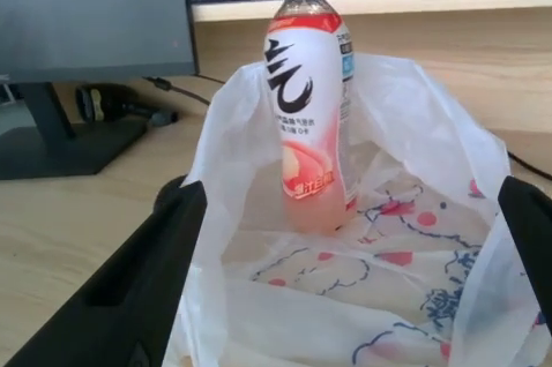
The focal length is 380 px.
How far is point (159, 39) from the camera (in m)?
0.464
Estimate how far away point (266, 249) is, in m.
0.317
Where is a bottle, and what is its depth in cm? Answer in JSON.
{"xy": [310, 62], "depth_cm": 25.6}
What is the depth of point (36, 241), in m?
0.359
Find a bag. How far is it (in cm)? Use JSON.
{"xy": [389, 309], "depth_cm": 25.3}
